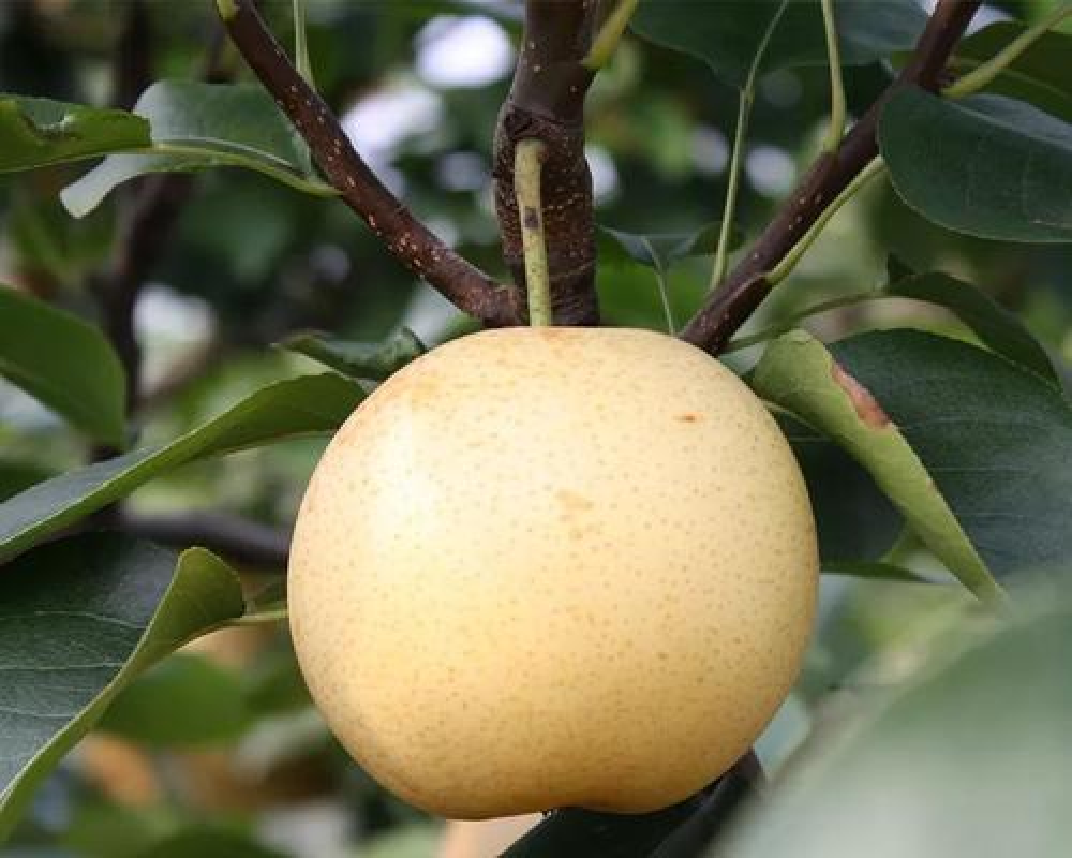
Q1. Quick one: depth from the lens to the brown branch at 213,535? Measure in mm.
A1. Roughly 800 mm.

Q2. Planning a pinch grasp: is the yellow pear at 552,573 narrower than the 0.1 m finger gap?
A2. Yes

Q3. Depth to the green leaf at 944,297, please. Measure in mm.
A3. 566 mm from the camera.

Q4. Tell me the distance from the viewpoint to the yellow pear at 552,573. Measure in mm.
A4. Somewhere near 441 mm.

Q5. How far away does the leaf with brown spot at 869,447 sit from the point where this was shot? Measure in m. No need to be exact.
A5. Its depth is about 0.47 m.

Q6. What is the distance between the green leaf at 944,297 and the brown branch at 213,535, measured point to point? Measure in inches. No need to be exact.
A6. About 11 in, straight-line.

